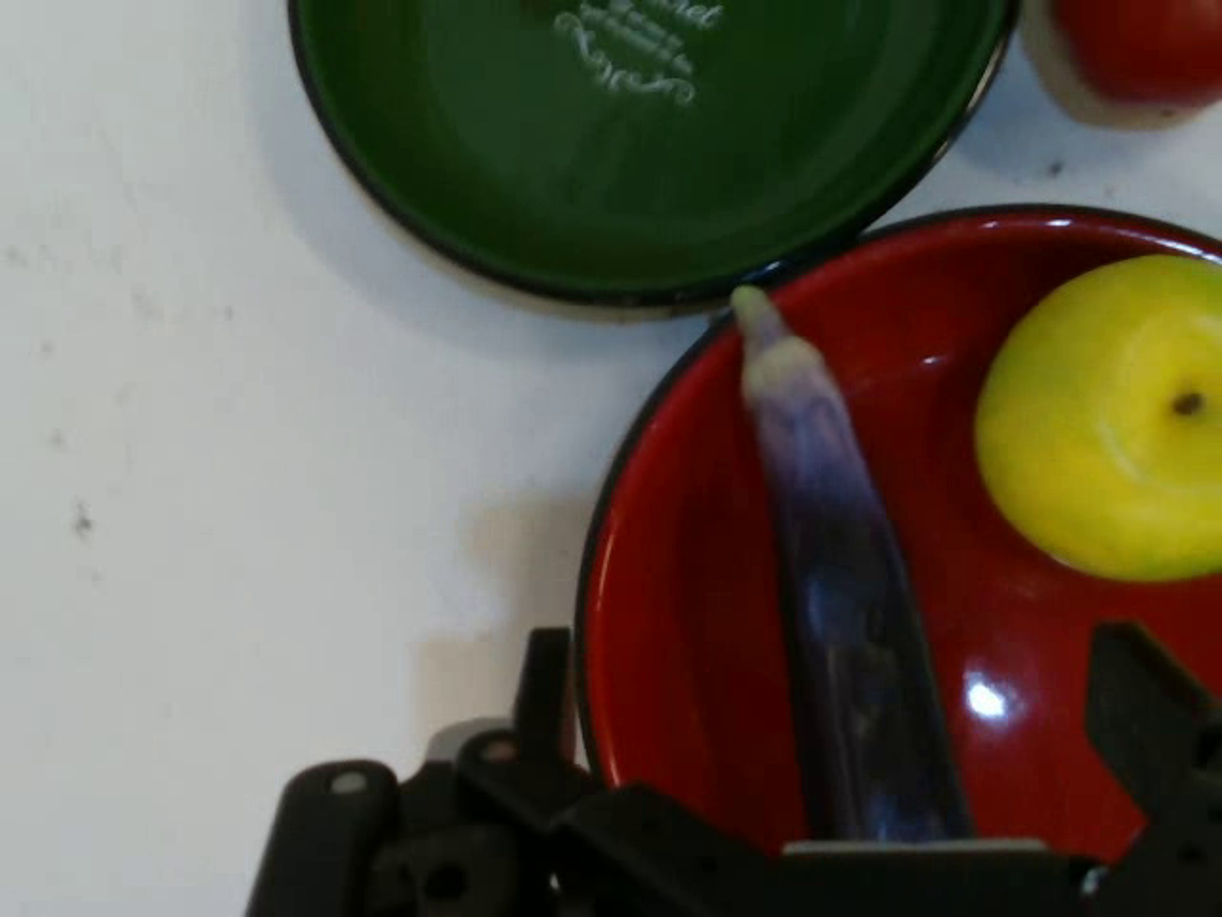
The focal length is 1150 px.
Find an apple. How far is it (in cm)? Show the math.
Position in the image: (1108, 440)
Endpoints: (1097, 270), (1097, 575)
Span in the image = 575 - 270 = 305 px
Actual span ≈ 7.9 cm
Distance = focal length · actual span / span in the image = 1150 · 7.9 / 305 = 29.8 cm
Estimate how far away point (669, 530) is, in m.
0.34
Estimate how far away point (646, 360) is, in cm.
36.7
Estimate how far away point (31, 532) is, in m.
0.38
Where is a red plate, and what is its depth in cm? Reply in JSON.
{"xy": [669, 633], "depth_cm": 34.0}
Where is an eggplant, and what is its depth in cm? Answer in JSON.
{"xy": [841, 575], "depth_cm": 30.5}
